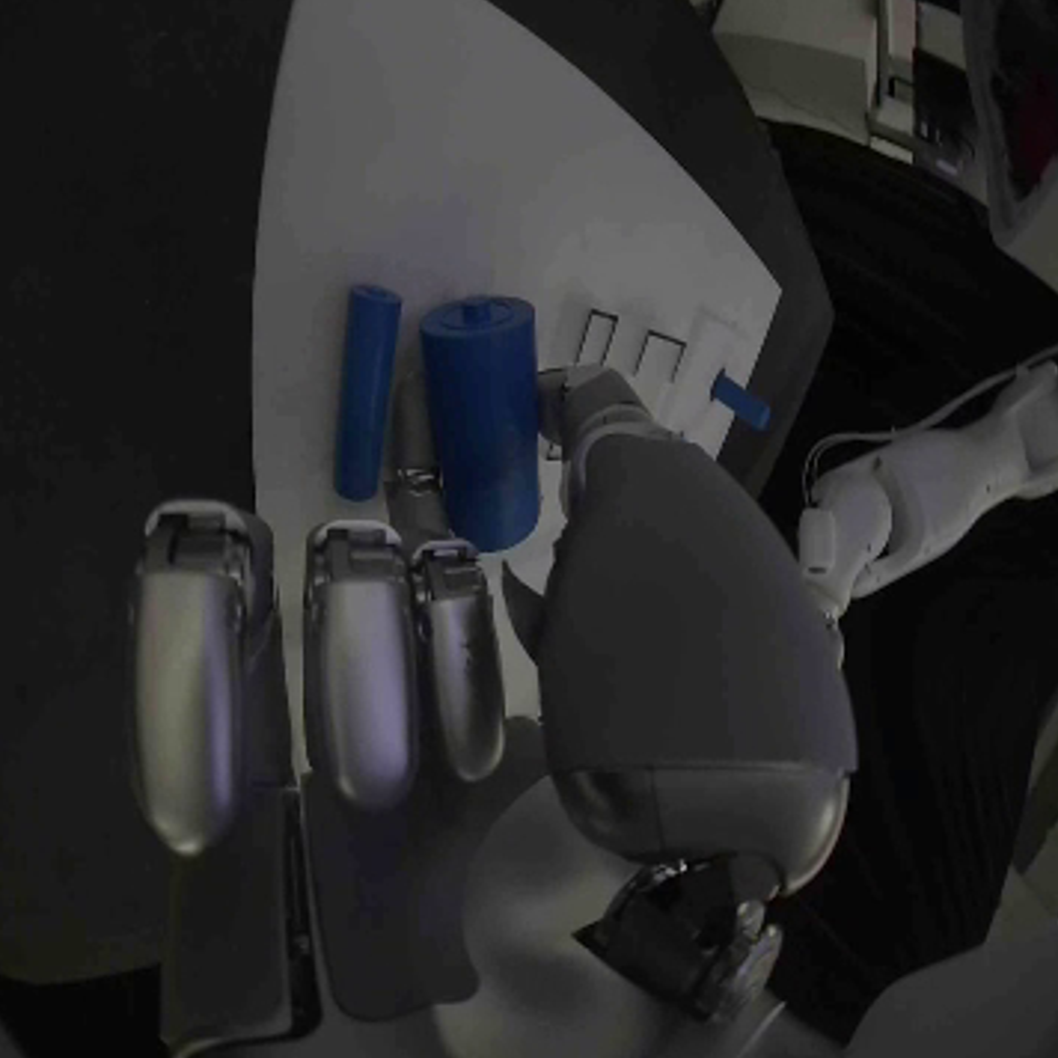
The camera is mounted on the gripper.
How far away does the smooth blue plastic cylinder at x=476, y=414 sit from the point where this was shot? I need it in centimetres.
approximately 11.0 cm

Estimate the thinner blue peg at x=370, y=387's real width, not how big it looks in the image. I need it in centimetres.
approximately 1.5 cm

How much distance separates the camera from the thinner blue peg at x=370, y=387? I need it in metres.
approximately 0.106 m

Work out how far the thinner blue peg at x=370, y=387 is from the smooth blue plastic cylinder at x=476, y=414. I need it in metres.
approximately 0.031 m

